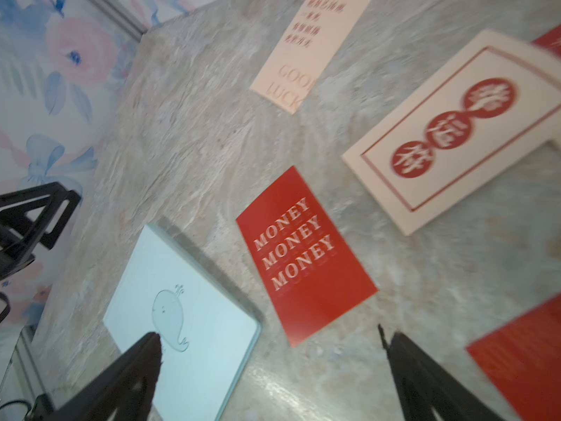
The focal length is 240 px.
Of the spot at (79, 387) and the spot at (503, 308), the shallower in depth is the spot at (503, 308).
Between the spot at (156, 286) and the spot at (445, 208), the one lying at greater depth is the spot at (156, 286).
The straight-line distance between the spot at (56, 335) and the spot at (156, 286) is thirty-four centimetres.
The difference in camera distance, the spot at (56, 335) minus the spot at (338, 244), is twenty-three centimetres.
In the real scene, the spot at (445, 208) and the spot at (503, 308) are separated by seven centimetres, point to point.
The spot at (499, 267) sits sixteen centimetres from the camera.
